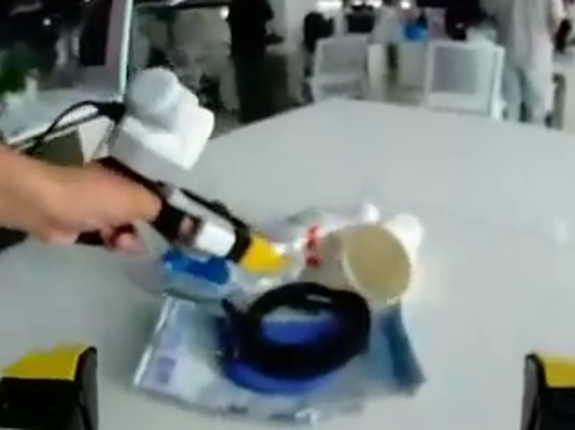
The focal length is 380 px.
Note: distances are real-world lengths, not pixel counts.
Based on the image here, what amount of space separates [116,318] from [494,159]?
0.658m

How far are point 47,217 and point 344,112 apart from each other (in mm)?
893

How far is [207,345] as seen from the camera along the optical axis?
0.980ft

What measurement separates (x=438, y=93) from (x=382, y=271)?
1977 millimetres

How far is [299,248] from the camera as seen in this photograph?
14.09 inches

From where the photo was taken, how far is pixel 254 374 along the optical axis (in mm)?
264

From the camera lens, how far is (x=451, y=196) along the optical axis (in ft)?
1.710

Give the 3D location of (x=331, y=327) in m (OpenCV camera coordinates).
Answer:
(0.036, 0.093, 0.304)

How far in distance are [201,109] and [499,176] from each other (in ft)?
1.678

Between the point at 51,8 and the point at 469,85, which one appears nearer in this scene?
the point at 469,85

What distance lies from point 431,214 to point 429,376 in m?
0.265

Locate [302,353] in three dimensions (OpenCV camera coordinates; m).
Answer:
(0.011, 0.104, 0.274)

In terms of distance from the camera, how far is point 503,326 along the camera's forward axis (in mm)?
290

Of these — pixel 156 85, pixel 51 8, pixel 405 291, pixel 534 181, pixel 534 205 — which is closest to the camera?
pixel 156 85

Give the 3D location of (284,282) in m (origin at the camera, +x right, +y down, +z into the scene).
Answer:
(-0.003, 0.063, 0.352)

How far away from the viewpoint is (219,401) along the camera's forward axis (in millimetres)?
247

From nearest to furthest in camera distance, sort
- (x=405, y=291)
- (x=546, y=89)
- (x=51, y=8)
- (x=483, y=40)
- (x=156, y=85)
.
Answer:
(x=156, y=85)
(x=405, y=291)
(x=483, y=40)
(x=546, y=89)
(x=51, y=8)

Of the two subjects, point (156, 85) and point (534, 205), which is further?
point (534, 205)

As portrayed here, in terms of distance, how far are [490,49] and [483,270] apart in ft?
6.230

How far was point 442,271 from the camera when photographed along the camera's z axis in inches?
14.61

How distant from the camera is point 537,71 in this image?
208.6 cm

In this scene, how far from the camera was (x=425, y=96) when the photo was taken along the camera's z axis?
6.624 ft

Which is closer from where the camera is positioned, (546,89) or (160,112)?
(160,112)
